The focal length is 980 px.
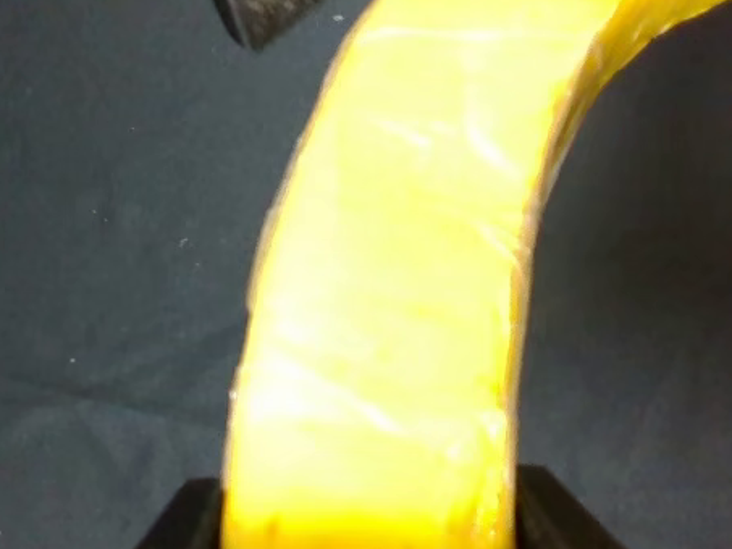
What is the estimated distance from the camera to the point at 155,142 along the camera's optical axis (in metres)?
0.373

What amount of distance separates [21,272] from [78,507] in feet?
0.297

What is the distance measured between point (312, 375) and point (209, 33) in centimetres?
31.3

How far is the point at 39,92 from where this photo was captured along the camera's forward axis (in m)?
0.381

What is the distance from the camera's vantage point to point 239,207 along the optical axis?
0.364m

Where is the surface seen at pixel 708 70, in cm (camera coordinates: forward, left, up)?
(36.5, -12.3, 7.3)

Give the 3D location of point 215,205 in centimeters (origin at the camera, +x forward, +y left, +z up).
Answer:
(36.5, 5.6, 2.6)

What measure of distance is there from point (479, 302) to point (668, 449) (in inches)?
10.16

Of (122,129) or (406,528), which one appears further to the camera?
(122,129)

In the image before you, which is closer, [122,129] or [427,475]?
[427,475]

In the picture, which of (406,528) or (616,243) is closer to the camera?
(406,528)

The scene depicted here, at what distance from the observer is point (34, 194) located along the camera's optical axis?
0.370 m

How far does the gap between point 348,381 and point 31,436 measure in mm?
283

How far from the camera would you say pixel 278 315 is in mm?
95

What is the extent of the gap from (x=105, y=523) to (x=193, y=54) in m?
0.180

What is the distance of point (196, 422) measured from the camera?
344mm

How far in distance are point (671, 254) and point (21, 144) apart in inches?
9.60

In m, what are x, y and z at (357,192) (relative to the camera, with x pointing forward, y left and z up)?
(0.099, 0.001, 0.008)

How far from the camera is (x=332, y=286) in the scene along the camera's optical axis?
0.096 meters

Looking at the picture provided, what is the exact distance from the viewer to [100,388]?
1.146 ft

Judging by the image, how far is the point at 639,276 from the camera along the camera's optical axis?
347mm
